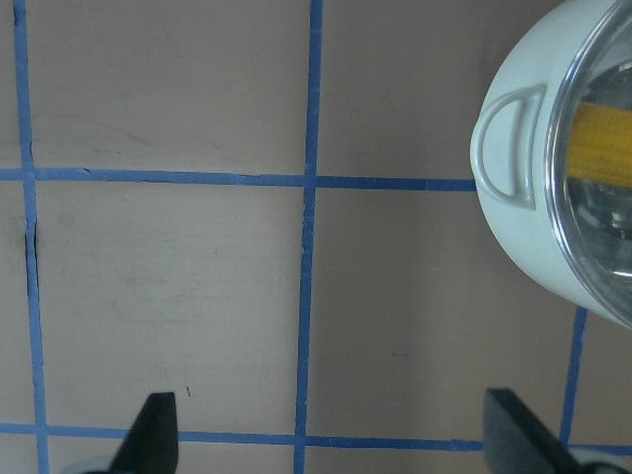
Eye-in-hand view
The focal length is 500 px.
<question>In the image from the wrist camera, what shift lines the gripper up on the lid? Roughly is fine.</question>
<answer>Right by 18 cm, then up by 10 cm.</answer>
<question>Forward gap along the approach axis between gripper tips and the lid? Roughly is fine.</question>
<answer>17 cm.</answer>
